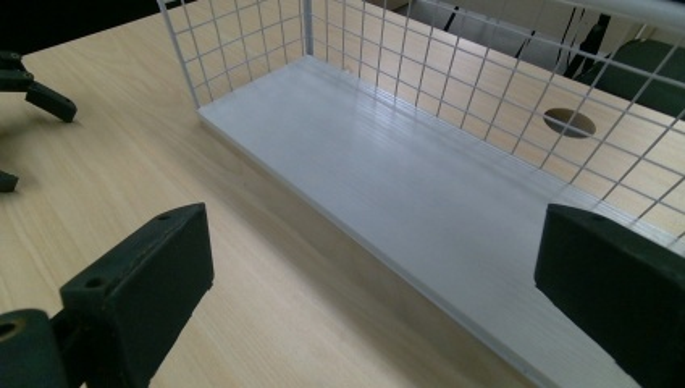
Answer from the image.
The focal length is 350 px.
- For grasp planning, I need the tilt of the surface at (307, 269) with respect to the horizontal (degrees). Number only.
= 0
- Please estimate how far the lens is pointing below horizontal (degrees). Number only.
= 49
